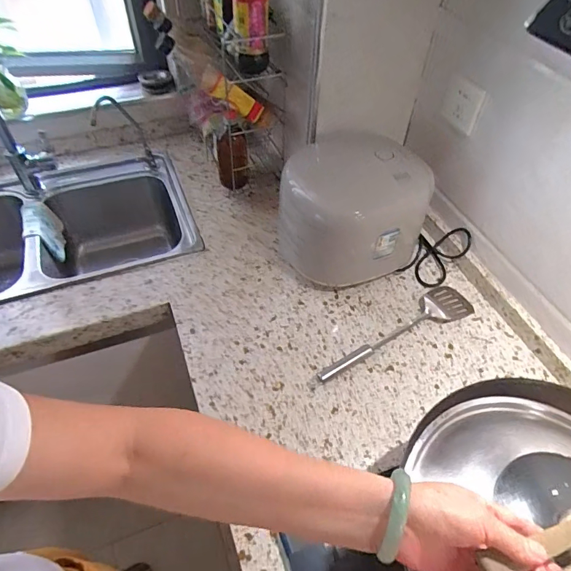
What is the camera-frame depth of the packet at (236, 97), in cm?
83.4
